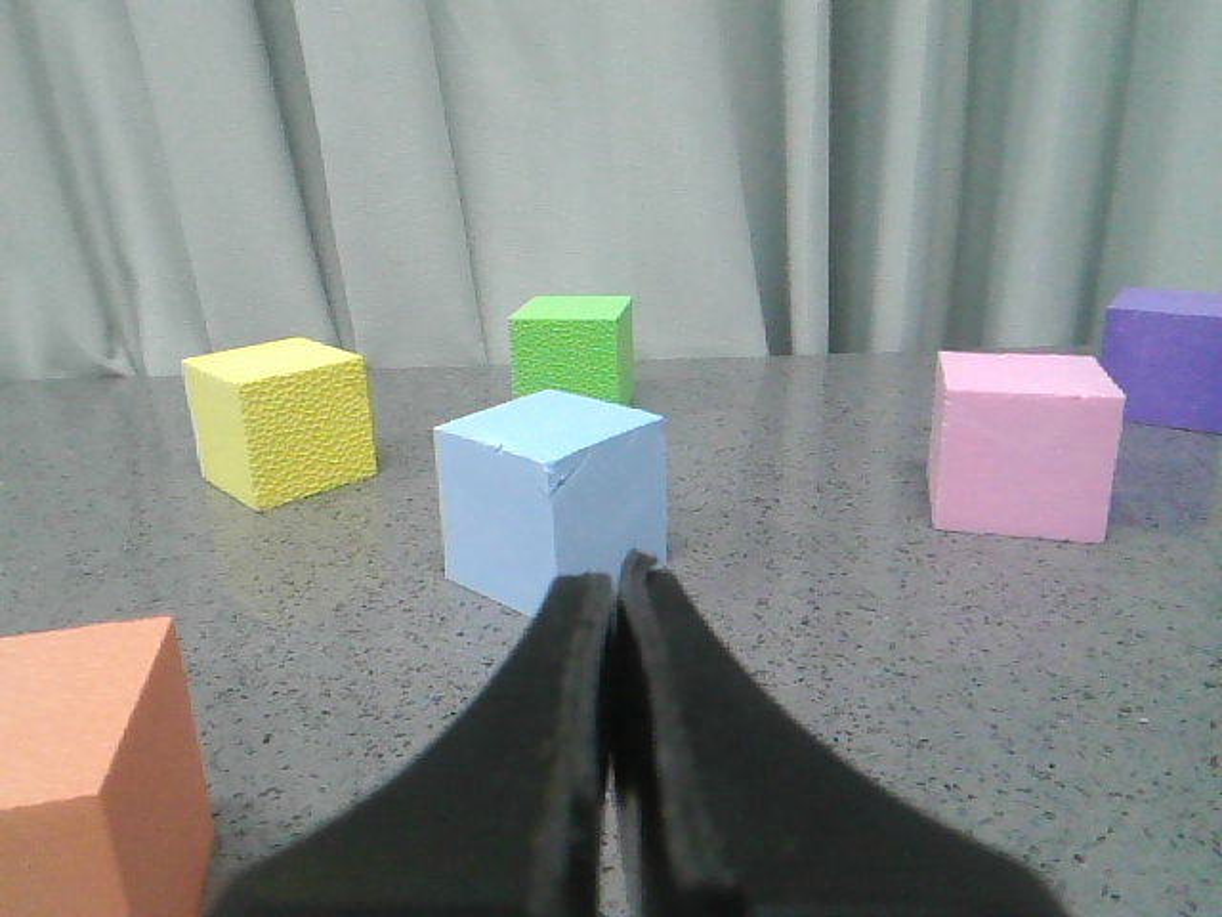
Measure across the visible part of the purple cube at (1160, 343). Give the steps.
Actual size ≈ 7.2 cm
Edge pixels: (1160, 291), (1160, 425)
Apparent size = 425 - 291 = 134 px
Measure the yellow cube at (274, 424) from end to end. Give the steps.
Actual size ≈ 8.2 cm
Edge pixels: (197, 439), (369, 406)
Apparent size = √((369 - 197)² + (439 - 406)²) = 175 px
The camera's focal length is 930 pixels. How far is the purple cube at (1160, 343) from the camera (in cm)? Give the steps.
Distance from the camera = focal length × actual size / apparent size = 930 × 7.2 / 134 = 50.0 cm
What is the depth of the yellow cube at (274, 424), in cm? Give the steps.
Distance from the camera = focal length × actual size / apparent size = 930 × 8.2 / 175 = 43.6 cm
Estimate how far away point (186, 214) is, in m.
0.61
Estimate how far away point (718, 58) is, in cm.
59.7
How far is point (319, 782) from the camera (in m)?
0.25
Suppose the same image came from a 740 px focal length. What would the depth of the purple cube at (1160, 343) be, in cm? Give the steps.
Distance from the camera = focal length × actual size / apparent size = 740 × 7.2 / 134 = 39.8 cm
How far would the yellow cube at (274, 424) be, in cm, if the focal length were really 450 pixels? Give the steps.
Distance from the camera = focal length × actual size / apparent size = 450 × 8.2 / 175 = 21.1 cm
